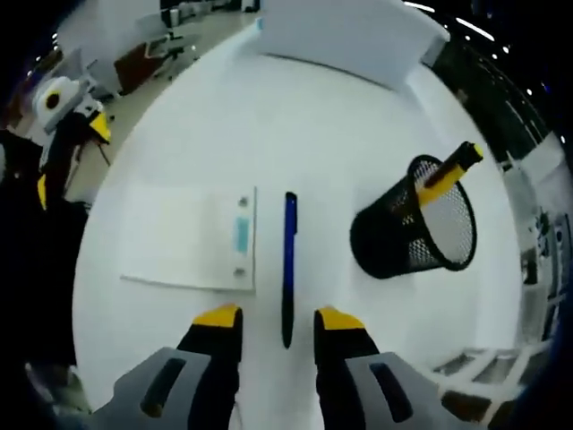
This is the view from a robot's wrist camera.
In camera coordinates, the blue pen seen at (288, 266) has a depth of 16.1 cm.
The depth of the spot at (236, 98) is 23.9 cm.
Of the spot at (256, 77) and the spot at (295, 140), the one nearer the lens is the spot at (295, 140).
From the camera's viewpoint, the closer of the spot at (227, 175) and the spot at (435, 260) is the spot at (435, 260).
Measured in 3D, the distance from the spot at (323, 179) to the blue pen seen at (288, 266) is 10.3 cm.
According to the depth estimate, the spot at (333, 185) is 20.1 cm from the camera.
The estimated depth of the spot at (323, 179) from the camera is 20.2 cm.
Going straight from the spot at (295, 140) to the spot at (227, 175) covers 9.4 cm.
